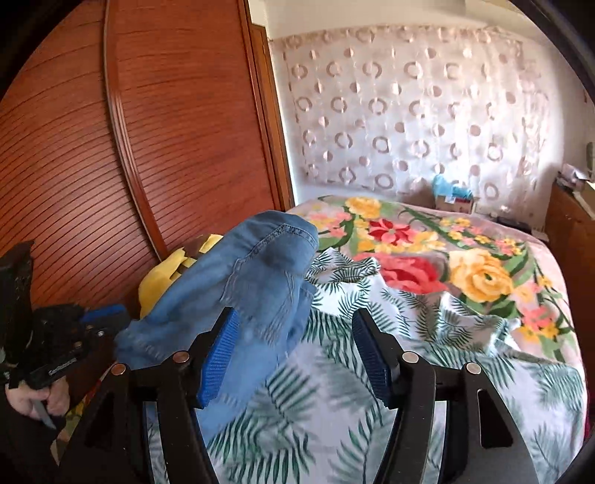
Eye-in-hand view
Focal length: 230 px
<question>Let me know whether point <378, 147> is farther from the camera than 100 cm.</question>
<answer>Yep</answer>
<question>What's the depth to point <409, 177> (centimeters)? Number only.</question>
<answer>153.0</answer>
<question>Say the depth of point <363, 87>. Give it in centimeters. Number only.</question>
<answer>129.3</answer>
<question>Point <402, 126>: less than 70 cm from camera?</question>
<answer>Nope</answer>
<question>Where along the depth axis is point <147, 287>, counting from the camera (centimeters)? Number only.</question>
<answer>47.5</answer>
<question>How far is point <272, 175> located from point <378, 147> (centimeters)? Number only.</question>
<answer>98.3</answer>
